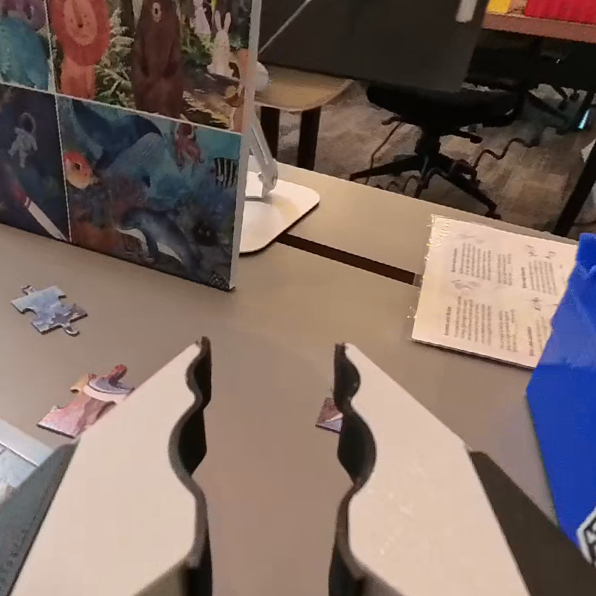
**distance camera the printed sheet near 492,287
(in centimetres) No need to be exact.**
It's roughly 42 cm from the lens.

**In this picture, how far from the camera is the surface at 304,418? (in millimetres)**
About 278 mm from the camera.

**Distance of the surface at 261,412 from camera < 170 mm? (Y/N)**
N.

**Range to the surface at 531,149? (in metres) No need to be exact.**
Maybe 3.26 m.

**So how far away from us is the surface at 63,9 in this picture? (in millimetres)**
Roughly 355 mm.

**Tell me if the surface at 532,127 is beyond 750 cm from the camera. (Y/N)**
N.

